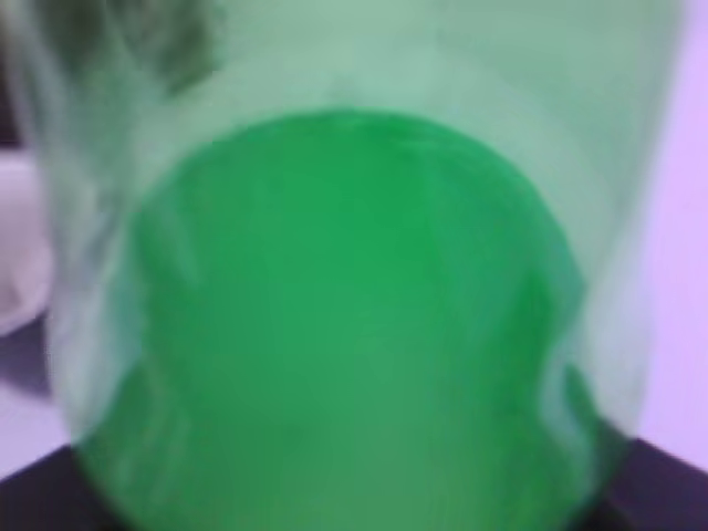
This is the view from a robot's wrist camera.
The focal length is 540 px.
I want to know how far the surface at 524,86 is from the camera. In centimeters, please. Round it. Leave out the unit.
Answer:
30
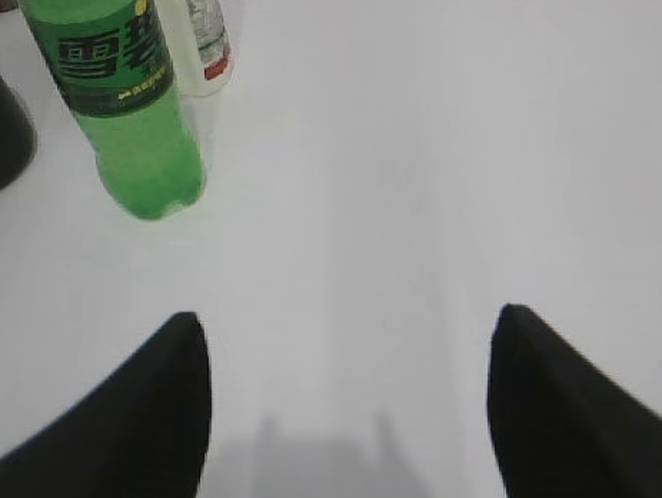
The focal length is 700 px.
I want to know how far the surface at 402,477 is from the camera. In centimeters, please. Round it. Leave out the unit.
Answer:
31
